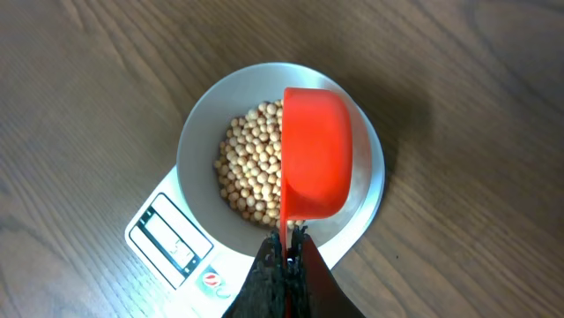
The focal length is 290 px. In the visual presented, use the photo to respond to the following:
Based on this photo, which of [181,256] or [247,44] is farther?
[247,44]

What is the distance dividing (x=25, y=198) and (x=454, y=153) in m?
0.42

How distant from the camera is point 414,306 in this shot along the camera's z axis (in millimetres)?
226

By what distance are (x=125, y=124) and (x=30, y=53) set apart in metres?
0.15

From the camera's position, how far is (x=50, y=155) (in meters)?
0.30

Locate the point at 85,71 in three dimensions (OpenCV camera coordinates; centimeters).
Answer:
(-20.6, -9.0, 30.0)

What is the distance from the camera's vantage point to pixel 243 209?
20.9 cm

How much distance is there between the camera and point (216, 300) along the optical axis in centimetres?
23.5

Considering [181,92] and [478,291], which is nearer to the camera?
[478,291]

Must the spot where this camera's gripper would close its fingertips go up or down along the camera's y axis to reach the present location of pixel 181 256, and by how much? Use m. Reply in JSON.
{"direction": "down", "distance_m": 0.050}

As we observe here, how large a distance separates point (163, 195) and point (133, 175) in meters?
0.06

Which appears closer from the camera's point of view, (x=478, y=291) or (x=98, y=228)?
(x=478, y=291)

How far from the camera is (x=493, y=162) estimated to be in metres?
0.23

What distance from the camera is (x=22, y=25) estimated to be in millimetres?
320

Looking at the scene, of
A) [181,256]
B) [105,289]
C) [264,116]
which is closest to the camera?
[264,116]

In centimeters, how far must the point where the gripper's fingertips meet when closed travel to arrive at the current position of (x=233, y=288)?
15.9

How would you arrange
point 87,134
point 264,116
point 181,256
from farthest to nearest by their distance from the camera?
point 87,134, point 181,256, point 264,116

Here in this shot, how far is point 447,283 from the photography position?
0.22 meters

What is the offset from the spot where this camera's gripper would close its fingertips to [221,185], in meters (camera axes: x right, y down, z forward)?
(-0.042, -0.015, 0.117)

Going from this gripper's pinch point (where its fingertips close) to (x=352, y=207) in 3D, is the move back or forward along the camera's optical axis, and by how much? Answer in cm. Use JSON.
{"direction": "forward", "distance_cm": 7.3}

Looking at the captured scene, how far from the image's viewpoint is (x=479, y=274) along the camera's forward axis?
0.22m

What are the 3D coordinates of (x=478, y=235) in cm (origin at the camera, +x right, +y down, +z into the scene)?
(15.8, 6.2, 22.4)

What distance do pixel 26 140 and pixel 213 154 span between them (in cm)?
24.3

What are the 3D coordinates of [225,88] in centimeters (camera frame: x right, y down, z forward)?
(-3.5, -4.5, 18.6)

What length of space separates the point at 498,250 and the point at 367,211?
0.373ft

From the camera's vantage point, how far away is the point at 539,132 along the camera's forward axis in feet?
0.74

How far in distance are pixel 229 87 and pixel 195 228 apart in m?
0.12
